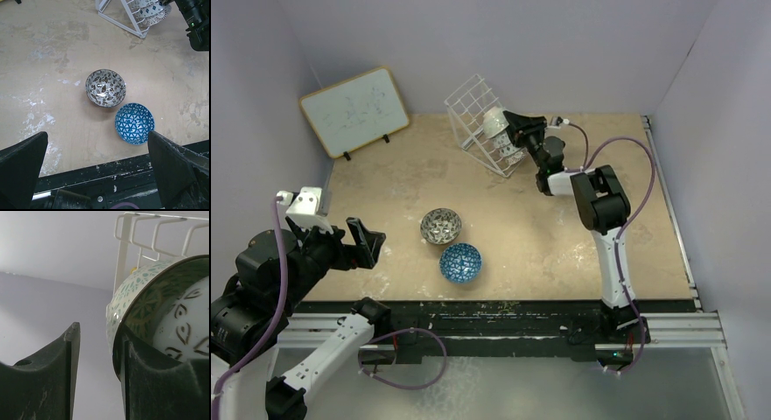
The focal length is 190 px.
**Question:** Distance-wise, which is closer to the fingertips: the pale green-white bowl at (143, 290) or the white leaf-marked bowl at (204, 312)?
**Answer:** pale green-white bowl

